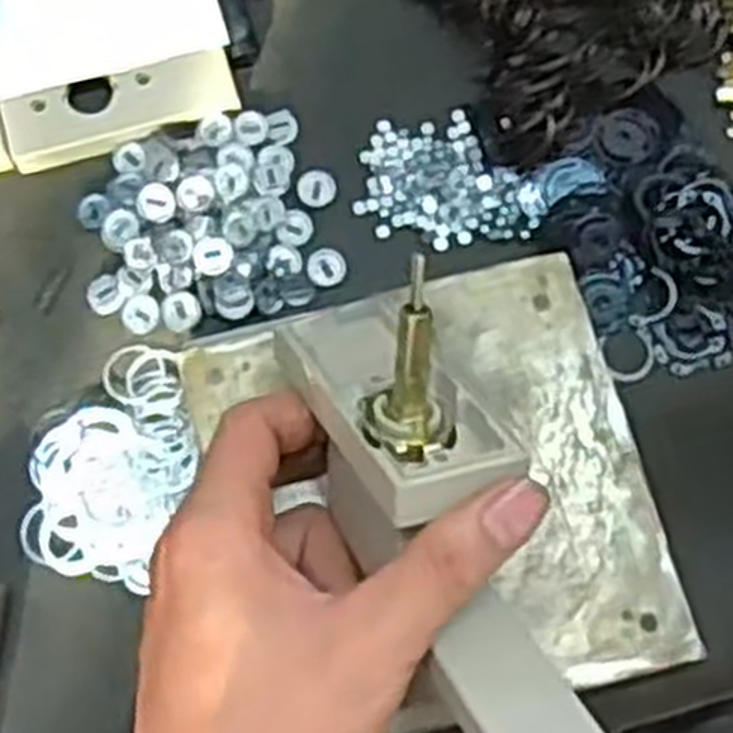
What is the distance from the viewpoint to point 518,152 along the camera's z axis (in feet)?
1.544

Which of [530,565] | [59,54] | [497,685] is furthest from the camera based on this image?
[59,54]

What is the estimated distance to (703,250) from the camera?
1.465 ft

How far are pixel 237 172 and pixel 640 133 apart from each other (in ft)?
0.520

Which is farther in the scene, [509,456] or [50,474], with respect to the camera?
[50,474]

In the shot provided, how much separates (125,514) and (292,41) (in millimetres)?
203

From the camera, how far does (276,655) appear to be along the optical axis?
317 mm

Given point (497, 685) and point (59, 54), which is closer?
point (497, 685)

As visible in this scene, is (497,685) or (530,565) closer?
(497,685)

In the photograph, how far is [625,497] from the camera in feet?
1.392

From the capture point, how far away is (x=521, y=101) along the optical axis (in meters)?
0.475

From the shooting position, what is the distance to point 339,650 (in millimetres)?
320

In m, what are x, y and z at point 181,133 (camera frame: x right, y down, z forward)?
(-0.074, -0.093, 0.467)

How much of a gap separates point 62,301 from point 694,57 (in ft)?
0.888

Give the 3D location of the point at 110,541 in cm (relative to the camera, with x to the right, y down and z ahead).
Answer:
(-9.2, 6.3, 43.1)

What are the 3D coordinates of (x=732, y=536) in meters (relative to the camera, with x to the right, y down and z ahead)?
(0.133, 0.061, 0.451)

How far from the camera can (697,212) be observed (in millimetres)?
446

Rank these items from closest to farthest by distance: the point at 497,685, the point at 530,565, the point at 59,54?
the point at 497,685, the point at 530,565, the point at 59,54

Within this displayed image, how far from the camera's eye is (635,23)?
483mm

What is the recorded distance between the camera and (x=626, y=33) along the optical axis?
0.484 m

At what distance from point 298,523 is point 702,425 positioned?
0.537 ft

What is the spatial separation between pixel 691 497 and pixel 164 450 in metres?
0.196

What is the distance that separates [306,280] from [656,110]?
0.159 metres
